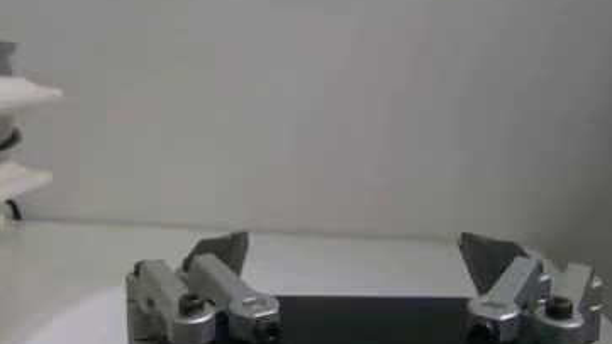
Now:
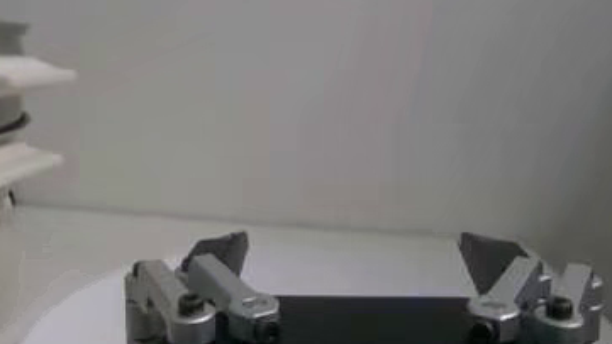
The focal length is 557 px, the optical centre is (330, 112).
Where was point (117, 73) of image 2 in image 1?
[117, 85]
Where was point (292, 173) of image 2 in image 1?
[294, 180]
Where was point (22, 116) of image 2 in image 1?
[13, 134]
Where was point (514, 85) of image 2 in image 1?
[517, 85]
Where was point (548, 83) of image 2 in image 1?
[552, 83]
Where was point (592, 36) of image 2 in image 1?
[597, 33]
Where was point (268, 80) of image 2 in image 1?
[267, 87]
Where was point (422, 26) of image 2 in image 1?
[422, 28]
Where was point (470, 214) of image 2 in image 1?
[476, 217]
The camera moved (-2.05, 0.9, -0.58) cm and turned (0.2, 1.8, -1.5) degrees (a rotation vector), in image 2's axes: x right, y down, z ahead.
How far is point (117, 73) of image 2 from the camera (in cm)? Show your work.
Match in image 1: (117, 85)
Lens distortion: small
Without the rotation = (117, 85) rotated by (-0.2, -1.8, 1.5) degrees = (98, 81)
Shift in x = 98 − 117 = -19 px
Pixels from centre = 98 − 330 = -232 px
Depth = (focal length × move right − pixels from centre × move ahead) ÷ shift = (557 × (-2.05) − (-232) × (-0.58)) ÷ (-19) = (-1141.85 − 134.56) ÷ (-19) = -1276.41 ÷ (-19) = 67.2 cm
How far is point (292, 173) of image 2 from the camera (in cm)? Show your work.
Match in image 1: (294, 180)
Lens distortion: small
Without the rotation = (294, 180) rotated by (-0.2, -1.8, 1.5) degrees = (275, 181)
Shift in x = 275 − 292 = -17 px
Pixels from centre = 275 − 330 = -55 px
Depth = (focal length × move right − pixels from centre × move ahead) ÷ shift = (557 × (-2.05) − (-55) × (-0.58)) ÷ (-17) = (-1141.85 − 31.9) ÷ (-17) = -1173.75 ÷ (-17) = 69.0 cm
